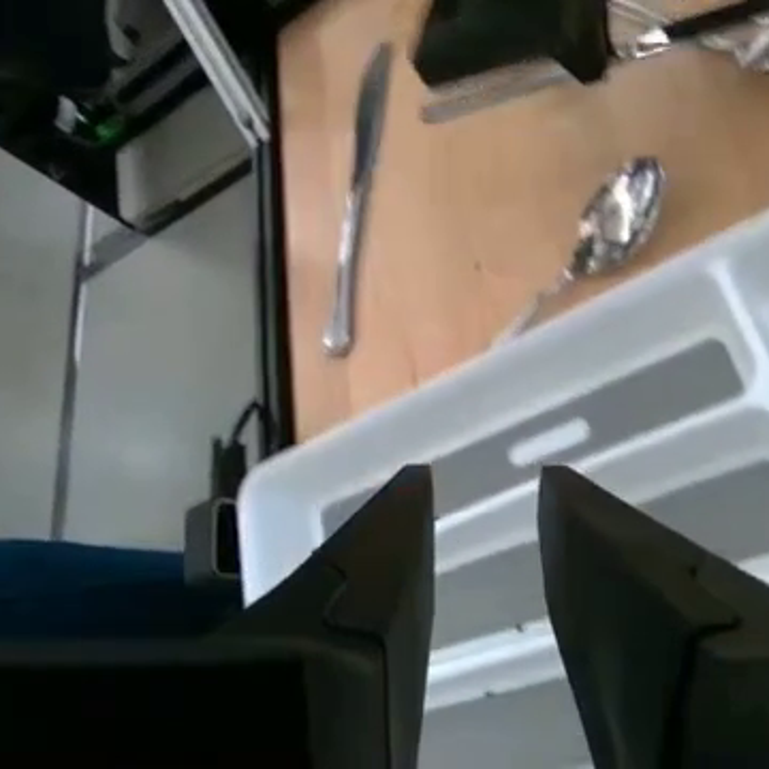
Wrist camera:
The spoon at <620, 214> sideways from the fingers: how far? right: 3.3 inches
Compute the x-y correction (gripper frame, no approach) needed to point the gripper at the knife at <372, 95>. left: 1.7 inches, up: 3.0 inches
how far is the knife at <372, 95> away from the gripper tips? 17.1 inches
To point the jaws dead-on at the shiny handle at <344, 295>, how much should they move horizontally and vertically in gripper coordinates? left: 2.3 inches, down: 1.8 inches
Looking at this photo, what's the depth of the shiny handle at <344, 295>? 17.3 inches
